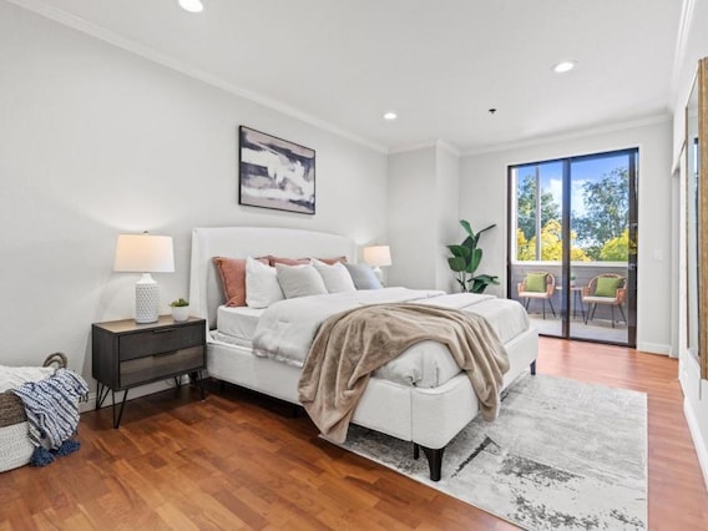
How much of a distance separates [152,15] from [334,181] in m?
2.59

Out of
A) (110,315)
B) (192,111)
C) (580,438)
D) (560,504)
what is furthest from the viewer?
(192,111)

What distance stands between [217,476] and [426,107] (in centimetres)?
385

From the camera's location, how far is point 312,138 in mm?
4478

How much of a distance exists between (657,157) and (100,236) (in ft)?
18.4

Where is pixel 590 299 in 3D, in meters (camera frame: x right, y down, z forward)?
(3.01, 0.44, 4.99)

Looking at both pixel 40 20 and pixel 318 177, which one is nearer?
pixel 40 20

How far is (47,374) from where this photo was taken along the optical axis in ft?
7.36

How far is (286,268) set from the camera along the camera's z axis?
11.0ft

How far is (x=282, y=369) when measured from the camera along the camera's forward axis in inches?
101

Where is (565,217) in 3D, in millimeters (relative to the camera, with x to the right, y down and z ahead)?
(2771, -630, 5131)

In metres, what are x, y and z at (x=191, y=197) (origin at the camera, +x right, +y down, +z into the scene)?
(-1.40, -0.58, 3.31)

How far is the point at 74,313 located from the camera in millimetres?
2617

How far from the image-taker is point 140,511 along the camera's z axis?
5.38 feet

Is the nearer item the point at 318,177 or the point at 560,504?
the point at 560,504

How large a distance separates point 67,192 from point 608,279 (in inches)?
222

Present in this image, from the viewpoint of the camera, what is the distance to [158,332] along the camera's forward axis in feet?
8.64

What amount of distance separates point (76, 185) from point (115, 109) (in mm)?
645

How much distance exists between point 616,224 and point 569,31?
288 cm

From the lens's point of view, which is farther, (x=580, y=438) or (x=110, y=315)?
(x=110, y=315)

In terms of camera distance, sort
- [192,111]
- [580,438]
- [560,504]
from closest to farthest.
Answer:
[560,504] → [580,438] → [192,111]

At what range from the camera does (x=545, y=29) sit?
2.74 metres

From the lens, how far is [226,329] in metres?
3.08
